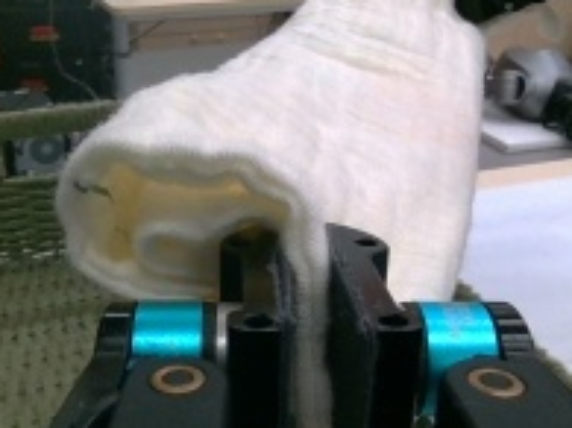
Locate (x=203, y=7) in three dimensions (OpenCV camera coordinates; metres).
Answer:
(-0.203, -0.501, 1.562)

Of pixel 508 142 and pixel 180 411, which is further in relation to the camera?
pixel 508 142

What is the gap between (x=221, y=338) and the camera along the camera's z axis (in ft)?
0.27

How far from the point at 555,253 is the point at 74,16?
2383 mm

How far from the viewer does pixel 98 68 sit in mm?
2528

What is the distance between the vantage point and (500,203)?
23.96 inches

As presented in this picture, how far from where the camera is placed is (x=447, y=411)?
0.07 metres

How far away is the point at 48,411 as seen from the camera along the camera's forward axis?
334mm

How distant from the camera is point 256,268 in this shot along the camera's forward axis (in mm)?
101

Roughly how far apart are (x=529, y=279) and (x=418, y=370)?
1.470ft

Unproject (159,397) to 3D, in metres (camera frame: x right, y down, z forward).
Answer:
(-0.013, 0.019, 0.065)

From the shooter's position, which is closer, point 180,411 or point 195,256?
point 180,411

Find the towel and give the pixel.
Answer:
(318,145)

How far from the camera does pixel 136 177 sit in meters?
0.12

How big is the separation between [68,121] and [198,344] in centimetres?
38.3

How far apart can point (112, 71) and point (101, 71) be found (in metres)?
0.67

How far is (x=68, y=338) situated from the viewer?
1.276 feet

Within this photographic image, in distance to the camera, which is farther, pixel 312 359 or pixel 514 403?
pixel 312 359
